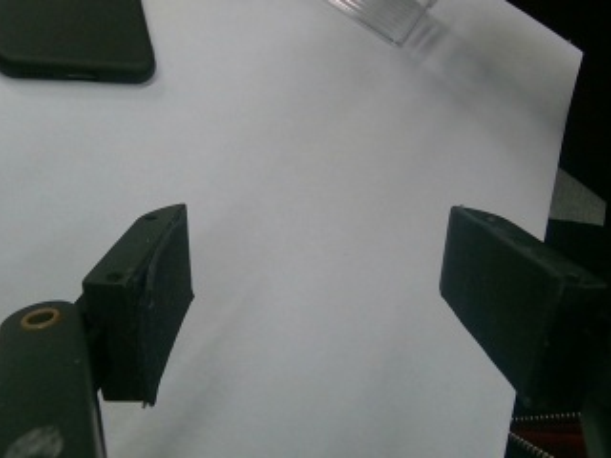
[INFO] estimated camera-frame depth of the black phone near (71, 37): 8in
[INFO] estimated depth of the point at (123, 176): 7in
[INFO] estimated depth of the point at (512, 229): 4in
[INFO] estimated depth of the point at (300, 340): 7in
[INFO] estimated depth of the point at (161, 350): 3in
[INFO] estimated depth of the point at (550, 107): 15in
